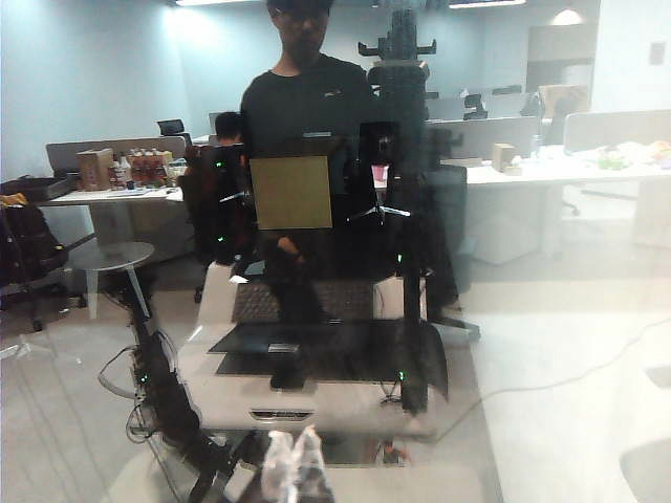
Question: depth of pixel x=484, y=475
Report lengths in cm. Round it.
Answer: 96cm.

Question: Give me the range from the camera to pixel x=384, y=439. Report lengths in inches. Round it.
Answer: About 41in.

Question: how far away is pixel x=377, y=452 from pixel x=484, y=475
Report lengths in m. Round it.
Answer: ~0.22m

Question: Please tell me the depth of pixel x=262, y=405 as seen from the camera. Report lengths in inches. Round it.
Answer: 45in from the camera.

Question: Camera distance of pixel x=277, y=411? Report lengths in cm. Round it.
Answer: Close to 111cm.

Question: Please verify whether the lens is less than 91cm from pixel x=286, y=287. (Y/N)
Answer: N.

